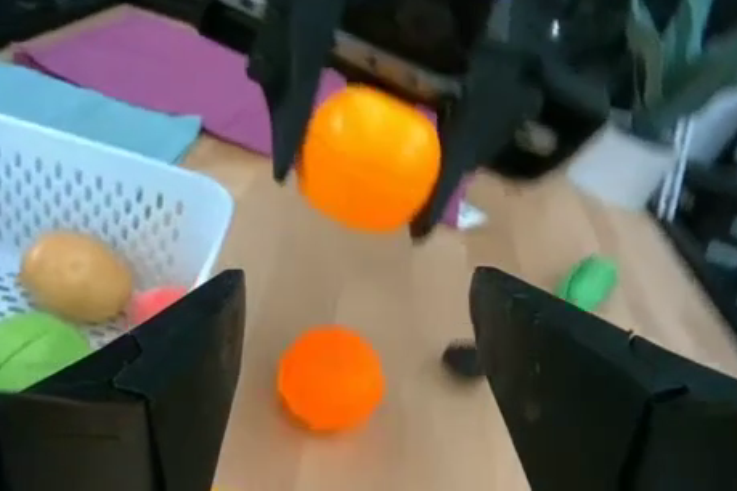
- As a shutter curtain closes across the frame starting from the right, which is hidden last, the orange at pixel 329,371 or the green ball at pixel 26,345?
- The green ball.
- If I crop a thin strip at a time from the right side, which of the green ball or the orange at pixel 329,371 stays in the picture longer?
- The green ball.
